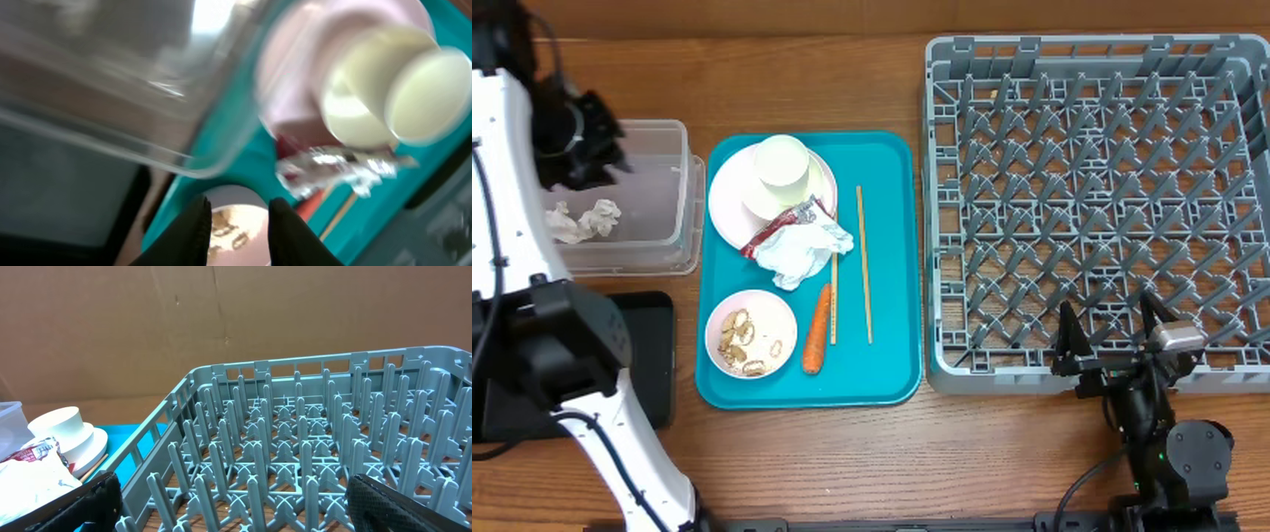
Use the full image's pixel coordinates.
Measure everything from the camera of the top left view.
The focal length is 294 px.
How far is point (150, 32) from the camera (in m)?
0.244
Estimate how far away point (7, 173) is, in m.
0.270
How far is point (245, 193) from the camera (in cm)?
32.4
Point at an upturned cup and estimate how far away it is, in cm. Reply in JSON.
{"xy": [429, 95], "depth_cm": 21.9}
